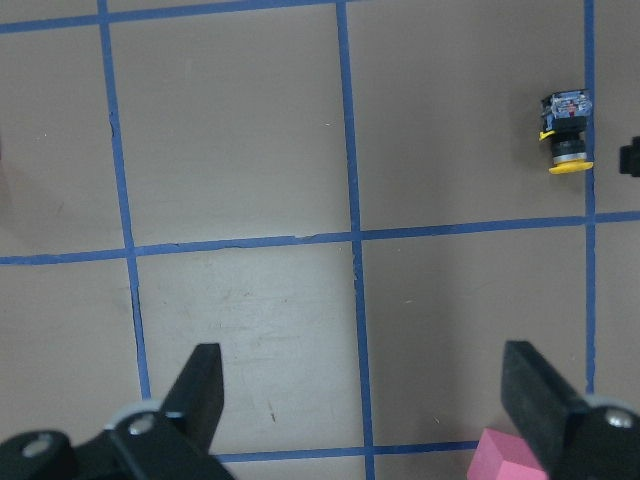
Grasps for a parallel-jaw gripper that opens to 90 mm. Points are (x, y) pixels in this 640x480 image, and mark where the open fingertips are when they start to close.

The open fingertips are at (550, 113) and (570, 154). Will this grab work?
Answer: No

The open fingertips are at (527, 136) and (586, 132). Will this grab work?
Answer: Yes

